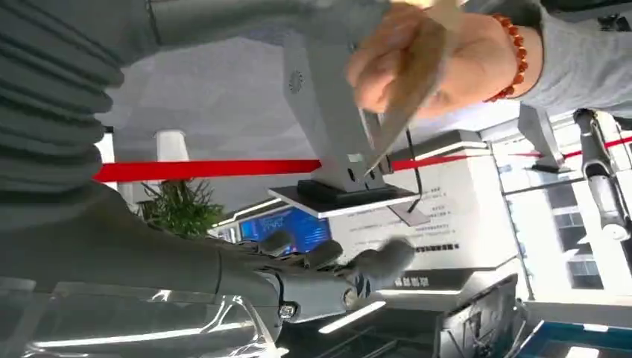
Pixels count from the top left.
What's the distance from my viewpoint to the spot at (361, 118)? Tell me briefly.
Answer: 1.30 m.
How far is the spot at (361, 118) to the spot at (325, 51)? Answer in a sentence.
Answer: That's roughly 0.31 m.
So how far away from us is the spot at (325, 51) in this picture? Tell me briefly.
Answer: Approximately 1.31 m.
